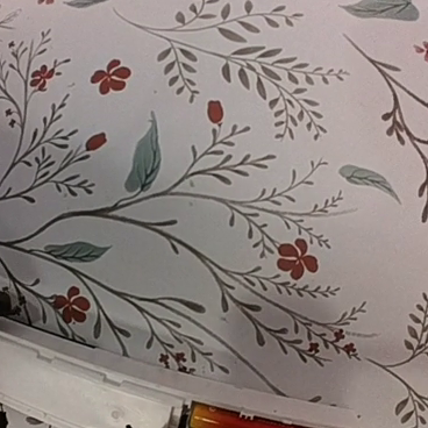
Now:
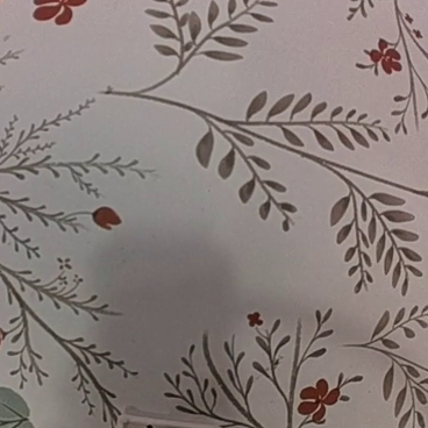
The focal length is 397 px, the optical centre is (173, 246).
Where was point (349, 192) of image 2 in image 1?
out of view
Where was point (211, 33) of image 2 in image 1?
out of view
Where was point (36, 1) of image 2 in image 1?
out of view
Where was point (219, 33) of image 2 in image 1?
out of view
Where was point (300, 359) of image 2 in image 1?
out of view
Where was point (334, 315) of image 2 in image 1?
out of view
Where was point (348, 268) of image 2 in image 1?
out of view
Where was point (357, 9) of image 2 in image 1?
out of view
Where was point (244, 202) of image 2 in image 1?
out of view
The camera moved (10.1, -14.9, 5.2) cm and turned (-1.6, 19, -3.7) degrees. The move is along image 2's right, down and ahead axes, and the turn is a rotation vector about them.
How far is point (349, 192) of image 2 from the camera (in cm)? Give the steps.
In image 1: out of view, so can't triangulate
Estimated depth ~ 10.8 cm
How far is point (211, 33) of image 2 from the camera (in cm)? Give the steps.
In image 1: out of view, so can't triangulate
Estimated depth ~ 10.6 cm
